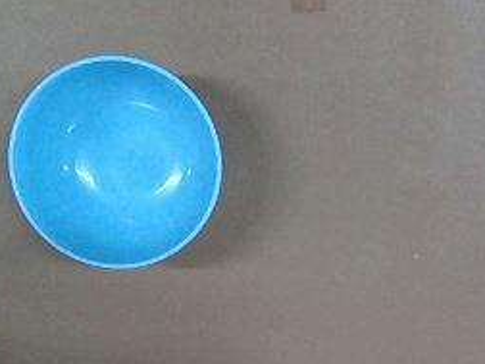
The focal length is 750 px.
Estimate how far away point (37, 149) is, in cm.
48.7
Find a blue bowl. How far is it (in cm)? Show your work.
Location: (116, 147)
Endpoints: (38, 86), (191, 238)
Size in the image = √((191 − 38)² + (238 − 86)²) = 216 px
True size ≈ 13.6 cm
Distance = focal length × true size ÷ size in the image = 750 × 13.6 ÷ 216 = 47.2 cm
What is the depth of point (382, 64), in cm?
52.1
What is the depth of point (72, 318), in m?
0.546
